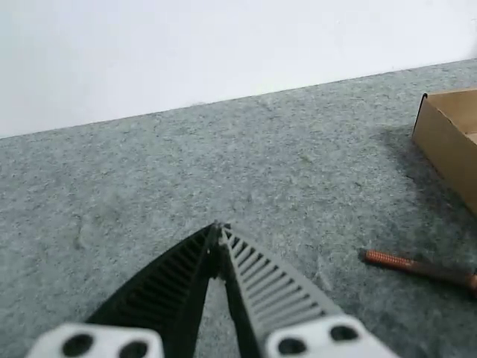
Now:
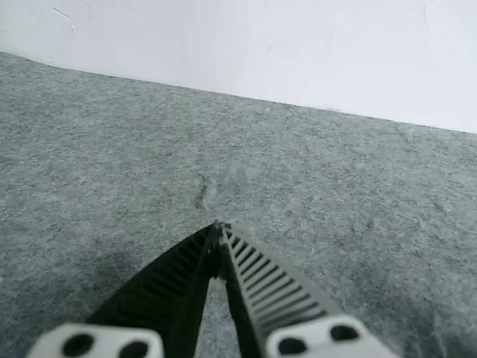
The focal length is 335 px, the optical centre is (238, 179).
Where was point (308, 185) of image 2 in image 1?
[186, 183]
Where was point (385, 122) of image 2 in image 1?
[247, 99]
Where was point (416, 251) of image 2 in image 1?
[292, 206]
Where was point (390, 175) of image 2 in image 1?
[260, 146]
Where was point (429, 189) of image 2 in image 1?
[295, 146]
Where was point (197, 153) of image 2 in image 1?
[69, 193]
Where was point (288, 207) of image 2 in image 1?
[170, 212]
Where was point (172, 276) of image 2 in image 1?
on the gripper
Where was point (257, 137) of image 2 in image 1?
[129, 155]
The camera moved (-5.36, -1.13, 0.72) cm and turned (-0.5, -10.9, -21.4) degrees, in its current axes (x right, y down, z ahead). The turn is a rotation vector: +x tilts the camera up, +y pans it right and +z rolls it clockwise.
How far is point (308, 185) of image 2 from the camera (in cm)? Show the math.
Same point in image 1: (186, 183)
Lens distortion: small
With the camera's turn undone = (186, 183) rotated by (0.5, 10.9, 21.4) degrees = (251, 173)
Parallax in x = 251 − 308 = -57 px
Pixels from centre = 251 − 238 = 13 px
Depth = (focal length × move right − pixels from centre × move ahead) ÷ parallax = (335 × (-5.36) − 13 × 0.72) ÷ (-57) = (-1795.6 − 9.36) ÷ (-57) = -1804.96 ÷ (-57) = 31.7 cm
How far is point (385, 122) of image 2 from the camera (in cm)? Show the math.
Same point in image 1: (247, 99)
Lens distortion: small
With the camera's turn undone = (247, 99) rotated by (0.5, 10.9, 21.4) degrees = (341, 115)
Parallax in x = 341 − 385 = -44 px
Pixels from centre = 341 − 238 = 103 px
Depth = (focal length × move right − pixels from centre × move ahead) ÷ parallax = (335 × (-5.36) − 103 × 0.72) ÷ (-44) = (-1795.6 − 74.16) ÷ (-44) = -1869.76 ÷ (-44) = 42.5 cm
